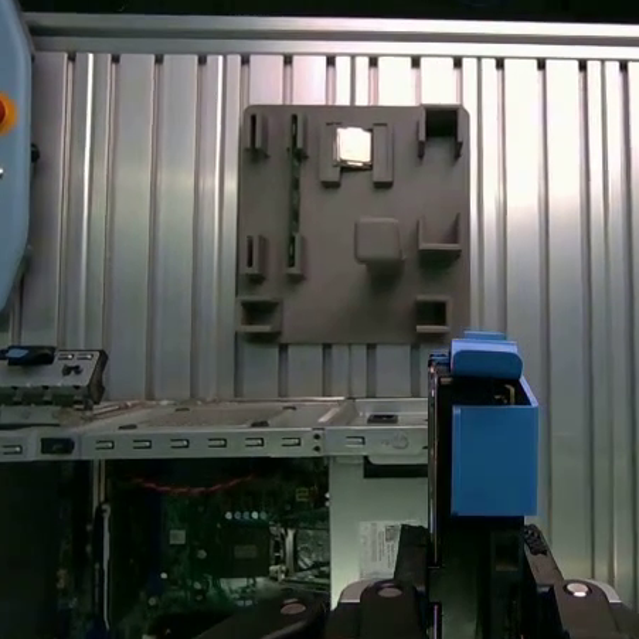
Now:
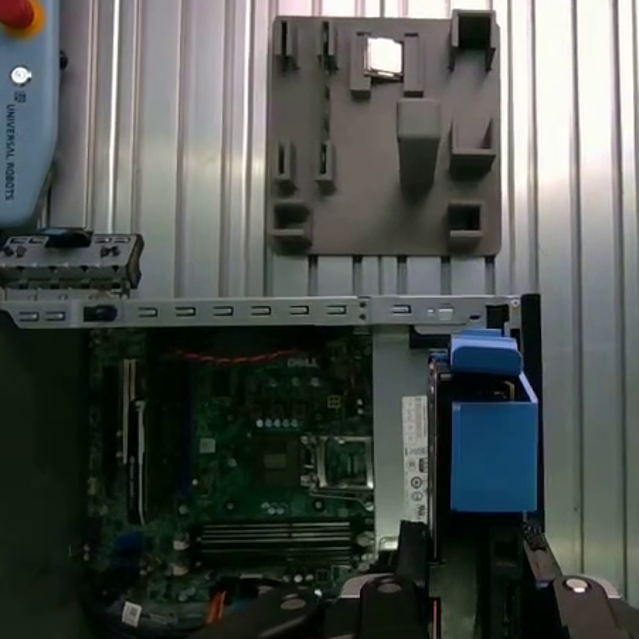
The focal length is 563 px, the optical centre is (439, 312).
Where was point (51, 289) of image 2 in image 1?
[15, 406]
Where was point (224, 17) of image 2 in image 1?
[195, 105]
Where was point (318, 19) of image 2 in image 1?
[287, 108]
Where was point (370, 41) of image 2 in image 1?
[339, 131]
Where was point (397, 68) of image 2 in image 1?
[366, 157]
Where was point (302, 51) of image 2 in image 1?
[272, 140]
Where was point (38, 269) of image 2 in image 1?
[1, 389]
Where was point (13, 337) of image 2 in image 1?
out of view
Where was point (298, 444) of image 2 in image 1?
[267, 534]
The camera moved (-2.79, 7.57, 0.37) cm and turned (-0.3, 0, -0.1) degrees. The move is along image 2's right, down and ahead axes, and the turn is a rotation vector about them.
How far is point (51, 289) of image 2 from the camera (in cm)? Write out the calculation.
In image 1: (15, 406)
Lens distortion: too large to triangulate
Depth ≈ 36.7 cm
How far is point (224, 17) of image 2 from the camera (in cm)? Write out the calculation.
In image 1: (195, 105)
Lens distortion: small
Corrected for the turn = (195, 105) rotated by (0.3, 0, 0.1) degrees = (195, 101)
Shift in y = 101 - 17 = 84 px
Pixels from centre = 101 - 312 = -211 px
Depth = (focal length * move down - pixels from centre * move ahead) / shift = (563 * 7.57 - (-211) * 0.37) / 84 = (4261.91 - (-78.07)) / 84 = 4339.98 / 84 = 51.7 cm
